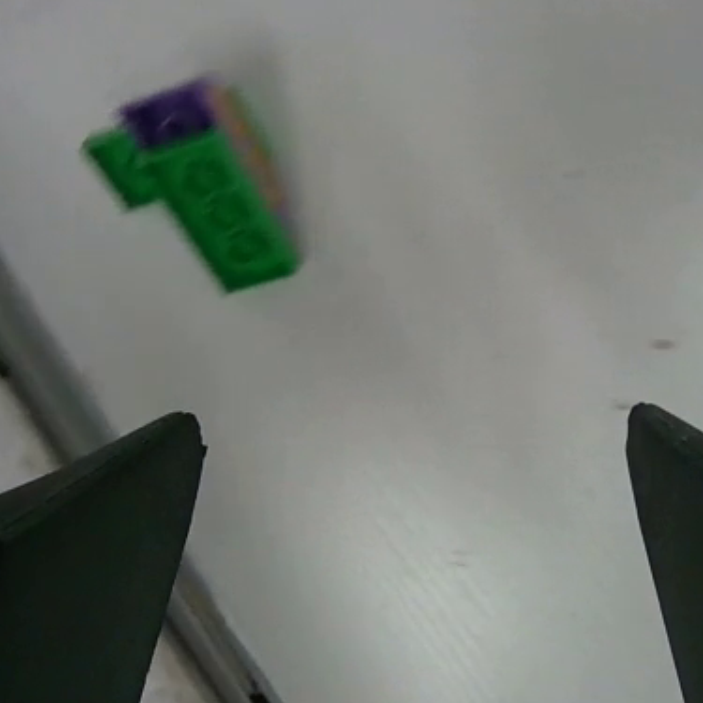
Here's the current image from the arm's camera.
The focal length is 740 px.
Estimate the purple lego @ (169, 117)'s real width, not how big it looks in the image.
0.017 m.
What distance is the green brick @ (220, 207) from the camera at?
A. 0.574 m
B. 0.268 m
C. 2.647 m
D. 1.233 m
B.
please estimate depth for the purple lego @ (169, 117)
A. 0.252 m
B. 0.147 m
A.
